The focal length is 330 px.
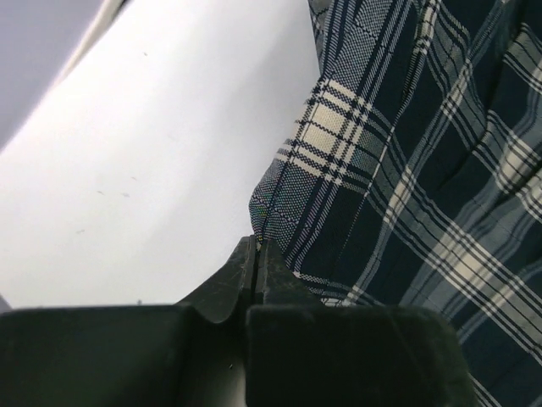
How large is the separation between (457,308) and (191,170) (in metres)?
0.272

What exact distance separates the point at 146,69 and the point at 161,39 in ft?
0.114

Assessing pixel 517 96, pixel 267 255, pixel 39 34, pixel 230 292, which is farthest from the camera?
pixel 39 34

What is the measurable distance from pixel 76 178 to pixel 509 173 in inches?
16.36

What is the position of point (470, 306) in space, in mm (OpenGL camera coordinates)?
(165, -82, -275)

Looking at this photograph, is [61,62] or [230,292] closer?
[230,292]

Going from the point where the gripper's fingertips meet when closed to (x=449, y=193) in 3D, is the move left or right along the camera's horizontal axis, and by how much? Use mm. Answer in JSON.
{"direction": "right", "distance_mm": 151}

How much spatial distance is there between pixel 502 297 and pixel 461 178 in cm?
10.4

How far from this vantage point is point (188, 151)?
13.09 inches

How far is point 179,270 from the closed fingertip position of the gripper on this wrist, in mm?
211

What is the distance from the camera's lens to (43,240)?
1.176 ft

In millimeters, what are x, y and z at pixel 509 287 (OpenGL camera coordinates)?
(196, -65, -272)

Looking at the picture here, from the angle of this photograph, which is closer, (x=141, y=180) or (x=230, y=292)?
(x=230, y=292)

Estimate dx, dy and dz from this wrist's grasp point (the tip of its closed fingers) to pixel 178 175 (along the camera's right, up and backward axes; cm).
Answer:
(-9.0, 4.9, -18.5)

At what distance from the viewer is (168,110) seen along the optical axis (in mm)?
336

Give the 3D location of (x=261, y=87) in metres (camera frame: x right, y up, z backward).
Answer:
(-0.012, 0.117, -0.320)

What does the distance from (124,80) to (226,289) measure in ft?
1.092

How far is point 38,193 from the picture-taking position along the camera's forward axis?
0.360 meters

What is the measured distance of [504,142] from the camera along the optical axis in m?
0.272

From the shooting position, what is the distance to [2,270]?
1.202ft

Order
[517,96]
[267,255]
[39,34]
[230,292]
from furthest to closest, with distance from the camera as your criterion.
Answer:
[39,34], [517,96], [267,255], [230,292]

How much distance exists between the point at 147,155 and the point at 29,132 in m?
0.147

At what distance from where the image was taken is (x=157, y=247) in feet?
1.108

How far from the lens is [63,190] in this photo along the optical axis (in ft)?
1.165

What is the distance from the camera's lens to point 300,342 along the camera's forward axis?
1.24 inches

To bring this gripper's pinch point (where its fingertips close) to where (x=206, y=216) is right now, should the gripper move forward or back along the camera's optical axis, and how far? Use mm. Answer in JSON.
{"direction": "forward", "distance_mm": 180}
